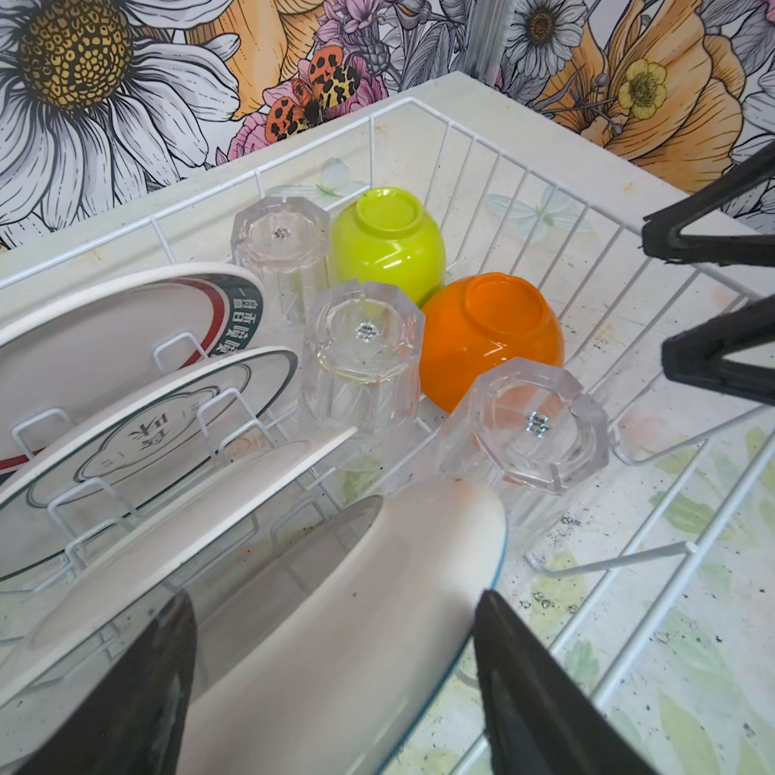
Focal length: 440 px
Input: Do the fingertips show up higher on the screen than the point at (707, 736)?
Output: yes
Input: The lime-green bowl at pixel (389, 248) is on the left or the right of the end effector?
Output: right
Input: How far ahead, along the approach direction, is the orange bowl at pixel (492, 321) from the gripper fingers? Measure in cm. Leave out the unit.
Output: 21.1
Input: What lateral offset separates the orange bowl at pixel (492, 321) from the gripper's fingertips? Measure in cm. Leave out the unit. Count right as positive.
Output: +10.7
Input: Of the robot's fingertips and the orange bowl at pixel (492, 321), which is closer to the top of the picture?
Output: the orange bowl at pixel (492, 321)
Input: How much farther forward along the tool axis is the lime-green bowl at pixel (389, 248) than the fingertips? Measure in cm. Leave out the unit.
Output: 27.6
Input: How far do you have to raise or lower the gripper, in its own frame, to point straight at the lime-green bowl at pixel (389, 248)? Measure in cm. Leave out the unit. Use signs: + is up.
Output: +1.8
